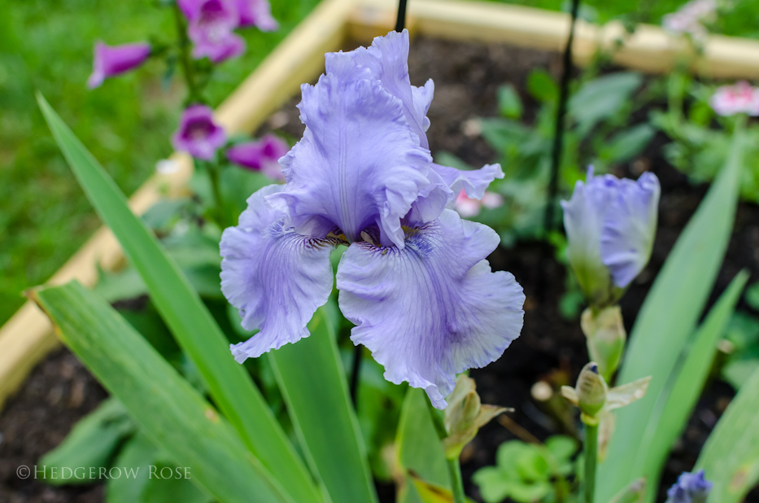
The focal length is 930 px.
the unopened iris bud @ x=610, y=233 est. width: 3.9 centimeters.
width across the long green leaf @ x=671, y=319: 3.1 centimeters.
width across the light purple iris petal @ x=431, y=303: 6.9 centimeters.
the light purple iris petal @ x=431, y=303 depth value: 33.3 centimeters.
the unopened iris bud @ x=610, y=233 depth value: 40.1 centimeters.
